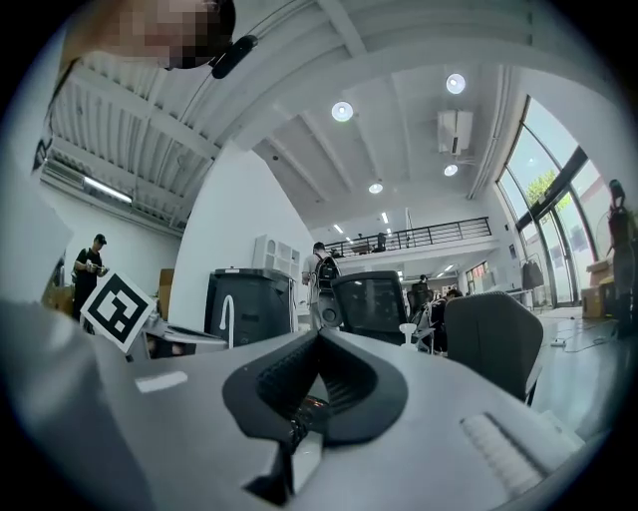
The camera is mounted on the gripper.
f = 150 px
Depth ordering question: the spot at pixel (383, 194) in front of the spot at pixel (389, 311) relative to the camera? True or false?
False.
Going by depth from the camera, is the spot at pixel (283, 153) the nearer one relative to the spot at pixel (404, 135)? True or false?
False.
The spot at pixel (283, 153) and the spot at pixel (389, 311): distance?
5.8 m.
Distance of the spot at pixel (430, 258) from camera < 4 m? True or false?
False.
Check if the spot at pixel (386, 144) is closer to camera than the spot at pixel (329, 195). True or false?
True.
